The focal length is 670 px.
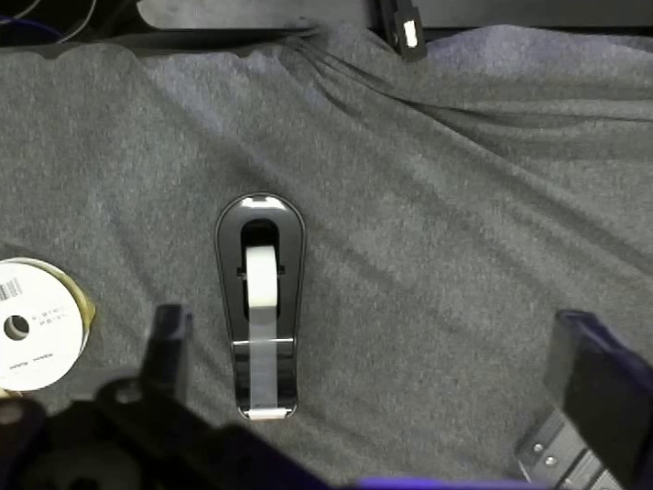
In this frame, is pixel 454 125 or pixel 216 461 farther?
pixel 454 125

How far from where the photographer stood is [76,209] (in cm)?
49.1

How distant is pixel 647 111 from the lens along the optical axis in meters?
0.521

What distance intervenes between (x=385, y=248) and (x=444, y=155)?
0.082m

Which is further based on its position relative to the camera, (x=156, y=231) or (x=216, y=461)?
(x=156, y=231)

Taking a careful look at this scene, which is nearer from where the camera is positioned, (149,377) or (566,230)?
(149,377)

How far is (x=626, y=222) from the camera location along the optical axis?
0.537 m

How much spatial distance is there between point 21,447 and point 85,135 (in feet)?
1.400

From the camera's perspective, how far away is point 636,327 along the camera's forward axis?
555 mm

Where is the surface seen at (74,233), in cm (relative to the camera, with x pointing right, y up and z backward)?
(-19.1, 0.9, -49.4)

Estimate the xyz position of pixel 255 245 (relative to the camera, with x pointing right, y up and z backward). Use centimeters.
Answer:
(-4.9, -0.1, -46.3)

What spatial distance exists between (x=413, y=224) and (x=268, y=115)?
0.448 ft

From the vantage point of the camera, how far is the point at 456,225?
0.524 meters

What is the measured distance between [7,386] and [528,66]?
0.451m

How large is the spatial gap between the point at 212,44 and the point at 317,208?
14.3 cm

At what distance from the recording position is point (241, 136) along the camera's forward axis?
496 mm

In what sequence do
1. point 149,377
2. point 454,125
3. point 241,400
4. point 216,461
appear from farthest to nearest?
point 454,125, point 241,400, point 149,377, point 216,461

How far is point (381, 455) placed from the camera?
0.553 metres

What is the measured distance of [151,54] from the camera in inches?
18.91

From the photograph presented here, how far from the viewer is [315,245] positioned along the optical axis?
51.3cm

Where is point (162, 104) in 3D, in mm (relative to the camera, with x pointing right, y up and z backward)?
(-121, 103, -486)

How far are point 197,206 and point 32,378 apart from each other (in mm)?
181

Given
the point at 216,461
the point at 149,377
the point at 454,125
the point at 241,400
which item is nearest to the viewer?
the point at 216,461
